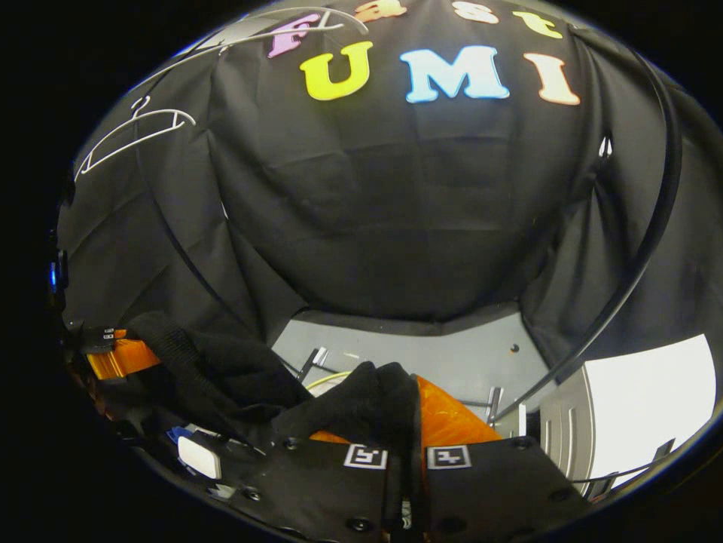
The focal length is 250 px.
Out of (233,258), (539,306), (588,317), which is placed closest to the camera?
(588,317)

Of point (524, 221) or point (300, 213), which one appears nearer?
point (524, 221)

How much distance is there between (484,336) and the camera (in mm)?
980

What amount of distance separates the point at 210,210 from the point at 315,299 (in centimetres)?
75.0

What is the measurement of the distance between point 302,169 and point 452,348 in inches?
42.30

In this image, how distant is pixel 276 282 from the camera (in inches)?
47.05

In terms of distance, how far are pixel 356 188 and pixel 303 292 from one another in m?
0.675

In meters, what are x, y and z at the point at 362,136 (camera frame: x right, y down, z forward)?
(-0.020, -0.540, 0.729)

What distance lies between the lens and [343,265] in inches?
42.17

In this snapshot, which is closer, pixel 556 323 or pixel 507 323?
pixel 556 323

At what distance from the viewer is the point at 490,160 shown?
2.134ft

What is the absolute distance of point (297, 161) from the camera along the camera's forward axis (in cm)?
83.2

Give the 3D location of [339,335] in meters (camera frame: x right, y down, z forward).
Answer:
(-0.123, 0.375, 1.206)

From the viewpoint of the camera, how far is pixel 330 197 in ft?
2.923

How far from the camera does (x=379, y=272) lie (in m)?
1.048

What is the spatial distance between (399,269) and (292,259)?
0.503 m

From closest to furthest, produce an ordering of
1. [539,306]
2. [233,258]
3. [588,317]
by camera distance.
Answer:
1. [588,317]
2. [539,306]
3. [233,258]

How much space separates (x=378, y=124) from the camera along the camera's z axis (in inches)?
27.17

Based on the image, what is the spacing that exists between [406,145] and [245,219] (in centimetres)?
77.6

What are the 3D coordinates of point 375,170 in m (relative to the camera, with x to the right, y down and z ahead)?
(0.036, -0.409, 0.790)

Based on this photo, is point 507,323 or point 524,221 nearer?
point 524,221

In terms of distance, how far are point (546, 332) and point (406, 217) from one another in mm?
839

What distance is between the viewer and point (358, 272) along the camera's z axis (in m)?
1.074
